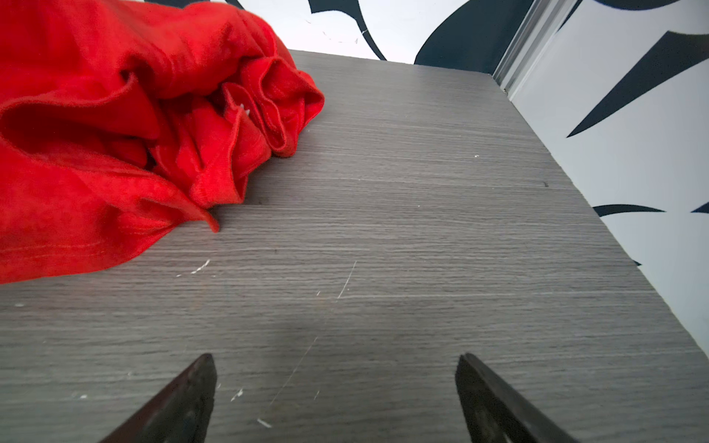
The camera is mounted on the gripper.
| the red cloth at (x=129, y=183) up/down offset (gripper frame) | Up: 5 cm |
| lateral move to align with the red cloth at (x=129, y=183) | Left: 10 cm |
